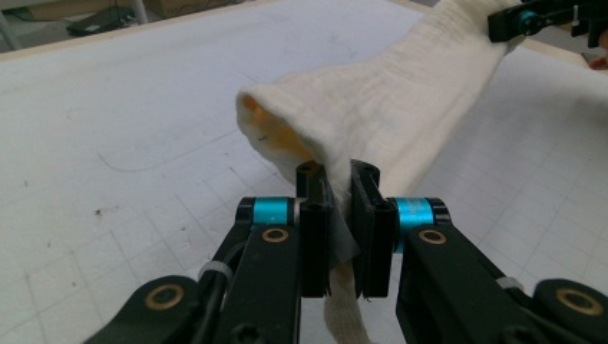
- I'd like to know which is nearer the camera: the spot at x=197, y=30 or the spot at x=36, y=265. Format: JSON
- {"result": "spot at x=36, y=265"}
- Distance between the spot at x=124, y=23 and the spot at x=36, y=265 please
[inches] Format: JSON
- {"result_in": 85.1}
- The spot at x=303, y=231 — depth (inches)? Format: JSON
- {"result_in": 3.1}
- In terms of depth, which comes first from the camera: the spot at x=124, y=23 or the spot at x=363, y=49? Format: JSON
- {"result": "spot at x=363, y=49"}
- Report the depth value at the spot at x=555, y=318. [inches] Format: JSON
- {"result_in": 2.0}
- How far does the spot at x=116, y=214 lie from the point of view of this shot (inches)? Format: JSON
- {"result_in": 7.2}
